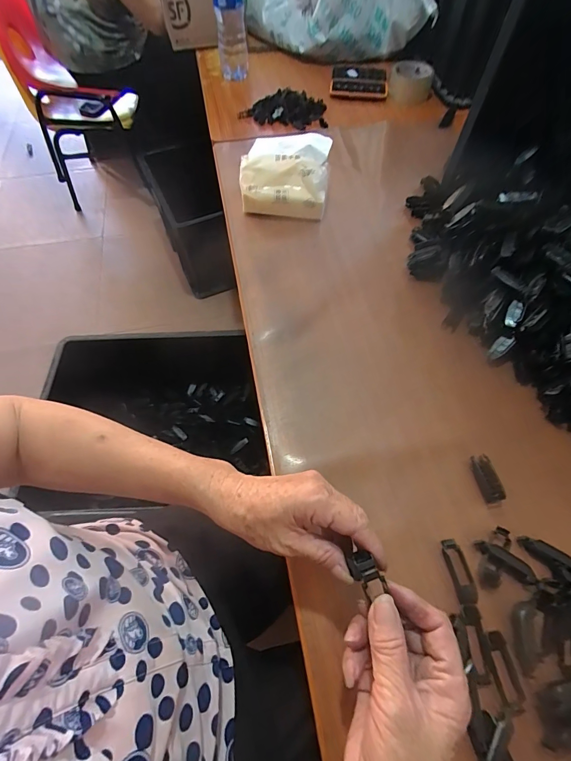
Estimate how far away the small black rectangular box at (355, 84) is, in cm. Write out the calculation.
Opposite edges: (330, 81), (387, 85)
Real size ≈ 13.2 cm
Apparent size = √((387 − 330)² + (85 − 81)²) = 57 px
Focal length ≈ 360 px
Distance from the camera = focal length × real size ÷ apparent size = 360 × 13.2 ÷ 57 = 83.4 cm
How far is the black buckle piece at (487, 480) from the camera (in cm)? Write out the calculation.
Opposite edges: (477, 455), (497, 503)
Real size ≈ 5.7 cm
Apparent size = √((497 − 477)² + (503 − 455)²) = 52 px
Distance from the camera = focal length × real size ÷ apparent size = 360 × 5.7 ÷ 52 = 39.5 cm
